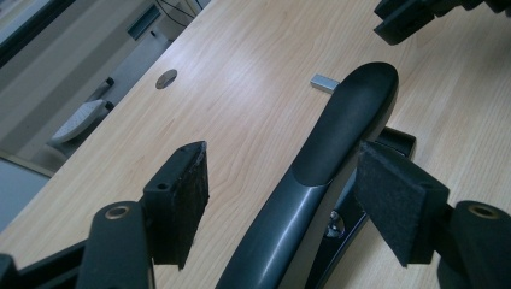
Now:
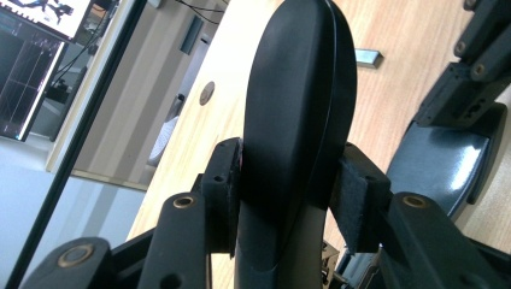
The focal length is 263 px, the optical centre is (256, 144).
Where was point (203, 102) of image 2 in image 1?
[159, 87]
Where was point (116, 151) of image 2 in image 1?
[11, 116]
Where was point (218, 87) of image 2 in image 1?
[181, 76]
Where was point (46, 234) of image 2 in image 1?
out of view
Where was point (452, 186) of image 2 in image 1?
hidden
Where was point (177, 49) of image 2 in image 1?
[125, 30]
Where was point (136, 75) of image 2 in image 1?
[67, 40]
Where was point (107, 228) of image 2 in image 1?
out of view
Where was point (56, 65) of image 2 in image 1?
out of view
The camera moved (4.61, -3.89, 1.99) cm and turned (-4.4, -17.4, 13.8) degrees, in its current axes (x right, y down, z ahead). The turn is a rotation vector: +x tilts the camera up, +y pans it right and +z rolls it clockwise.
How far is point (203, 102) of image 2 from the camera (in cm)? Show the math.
In image 1: (159, 87)
Lens distortion: small
With the camera's turn undone = (159, 87) rotated by (4.4, 17.4, -13.8) degrees = (229, 85)
Disparity in x = 229 − 203 = 26 px
Pixels from centre = 229 − 256 = -27 px
Depth = (focal length × move right − pixels from centre × move ahead) / disparity = (263 × 4.61 − (-27) × 1.99) / 26 = (1212.43 − (-53.73)) / 26 = 1266.16 / 26 = 48.7 cm
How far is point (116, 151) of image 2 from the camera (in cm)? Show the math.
In image 1: (11, 116)
Lens distortion: small
With the camera's turn undone = (11, 116) rotated by (4.4, 17.4, -13.8) degrees = (127, 143)
Disparity in x = 127 − 116 = 11 px
Pixels from centre = 127 − 256 = -129 px
Depth = (focal length × move right − pixels from centre × move ahead) / disparity = (263 × 4.61 − (-129) × 1.99) / 11 = (1212.43 − (-256.71)) / 11 = 1469.14 / 11 = 133.6 cm
